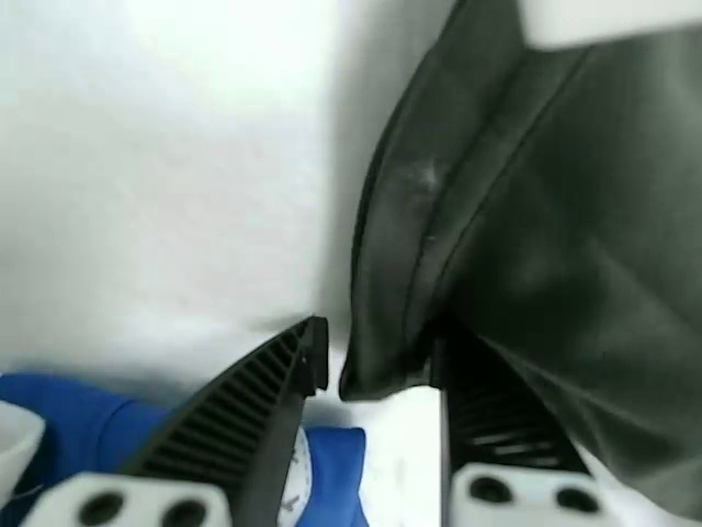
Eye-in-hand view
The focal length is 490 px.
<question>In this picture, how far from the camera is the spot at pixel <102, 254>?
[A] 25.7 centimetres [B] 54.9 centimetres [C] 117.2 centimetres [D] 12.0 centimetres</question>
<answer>D</answer>
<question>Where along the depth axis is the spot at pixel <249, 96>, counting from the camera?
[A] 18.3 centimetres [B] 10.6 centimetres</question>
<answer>B</answer>
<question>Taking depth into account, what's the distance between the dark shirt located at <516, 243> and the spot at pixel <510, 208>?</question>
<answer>0.9 centimetres</answer>
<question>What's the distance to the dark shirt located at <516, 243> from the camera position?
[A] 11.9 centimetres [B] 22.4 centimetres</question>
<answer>A</answer>
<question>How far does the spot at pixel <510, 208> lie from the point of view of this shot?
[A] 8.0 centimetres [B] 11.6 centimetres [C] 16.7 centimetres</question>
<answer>B</answer>
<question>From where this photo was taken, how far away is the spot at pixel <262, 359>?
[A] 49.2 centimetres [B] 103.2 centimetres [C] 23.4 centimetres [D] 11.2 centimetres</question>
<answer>D</answer>
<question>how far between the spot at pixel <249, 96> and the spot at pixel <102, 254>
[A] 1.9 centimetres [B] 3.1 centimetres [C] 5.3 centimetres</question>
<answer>C</answer>
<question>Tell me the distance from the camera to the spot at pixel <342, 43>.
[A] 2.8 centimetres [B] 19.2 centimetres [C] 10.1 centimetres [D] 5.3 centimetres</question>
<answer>C</answer>
